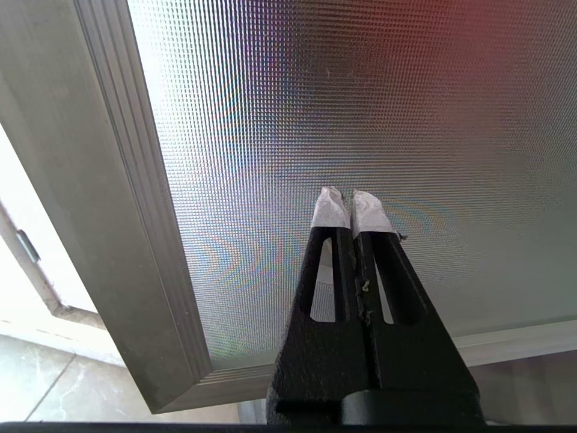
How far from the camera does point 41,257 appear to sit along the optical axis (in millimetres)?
998

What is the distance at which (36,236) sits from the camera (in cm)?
93.9

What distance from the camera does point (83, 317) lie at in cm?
111.5

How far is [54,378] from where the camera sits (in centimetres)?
116.5

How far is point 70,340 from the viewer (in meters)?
1.177

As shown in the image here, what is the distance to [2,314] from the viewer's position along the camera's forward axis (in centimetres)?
120.2

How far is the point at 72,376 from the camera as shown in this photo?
1168 mm

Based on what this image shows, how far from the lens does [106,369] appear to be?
1.186 m

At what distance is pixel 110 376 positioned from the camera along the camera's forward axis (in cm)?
117.1
